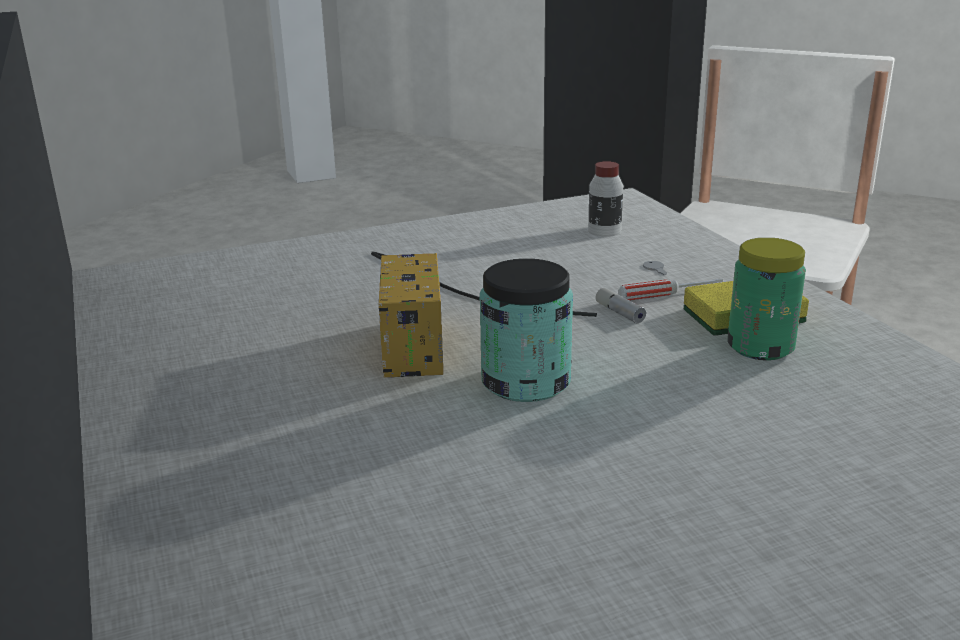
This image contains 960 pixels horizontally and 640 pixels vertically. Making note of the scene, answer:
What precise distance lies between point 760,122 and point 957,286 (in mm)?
1208

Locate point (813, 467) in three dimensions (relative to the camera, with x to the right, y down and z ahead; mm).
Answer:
(270, 120, 781)

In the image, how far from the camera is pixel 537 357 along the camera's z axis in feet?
2.818

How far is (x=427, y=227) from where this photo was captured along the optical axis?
1.319 m

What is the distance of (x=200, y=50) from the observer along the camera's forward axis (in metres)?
4.191

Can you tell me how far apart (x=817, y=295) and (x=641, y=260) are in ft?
0.705

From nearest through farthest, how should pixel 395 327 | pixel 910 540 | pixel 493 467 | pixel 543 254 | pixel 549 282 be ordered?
pixel 910 540 < pixel 493 467 < pixel 549 282 < pixel 395 327 < pixel 543 254

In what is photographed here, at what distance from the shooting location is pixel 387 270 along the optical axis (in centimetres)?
97.0

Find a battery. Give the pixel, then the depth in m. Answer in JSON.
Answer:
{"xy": [621, 305], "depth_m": 1.039}

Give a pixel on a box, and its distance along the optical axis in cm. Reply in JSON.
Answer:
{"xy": [410, 315], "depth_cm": 90.5}

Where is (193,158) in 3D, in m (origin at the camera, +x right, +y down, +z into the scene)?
(-1.271, -0.717, 4.276)

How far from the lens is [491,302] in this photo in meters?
0.855

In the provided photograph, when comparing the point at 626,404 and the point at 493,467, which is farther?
the point at 626,404

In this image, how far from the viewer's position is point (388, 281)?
945mm

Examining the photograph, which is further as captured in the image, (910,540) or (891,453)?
(891,453)

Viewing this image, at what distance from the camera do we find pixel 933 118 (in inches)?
150.34

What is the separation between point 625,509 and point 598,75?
260.7 cm

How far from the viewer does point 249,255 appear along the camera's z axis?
4.051ft

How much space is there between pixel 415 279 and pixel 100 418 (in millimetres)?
317
